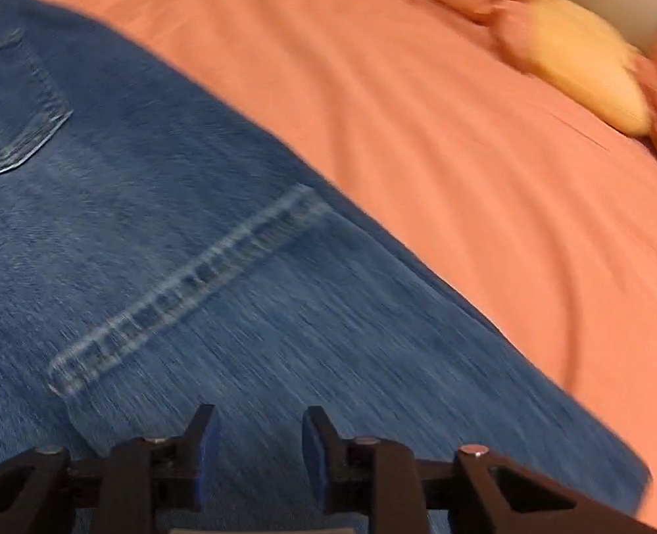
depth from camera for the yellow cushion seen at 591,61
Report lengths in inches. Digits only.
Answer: 21.6
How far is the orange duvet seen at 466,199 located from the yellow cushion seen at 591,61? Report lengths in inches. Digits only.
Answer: 14.7
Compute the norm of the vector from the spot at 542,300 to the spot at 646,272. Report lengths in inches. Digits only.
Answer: 6.2
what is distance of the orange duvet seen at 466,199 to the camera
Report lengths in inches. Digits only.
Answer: 15.0
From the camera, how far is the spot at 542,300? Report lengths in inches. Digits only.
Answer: 13.5
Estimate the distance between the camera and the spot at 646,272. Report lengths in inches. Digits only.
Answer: 15.8
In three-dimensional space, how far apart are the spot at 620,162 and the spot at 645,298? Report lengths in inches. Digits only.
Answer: 8.0
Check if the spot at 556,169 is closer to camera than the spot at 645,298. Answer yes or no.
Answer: no
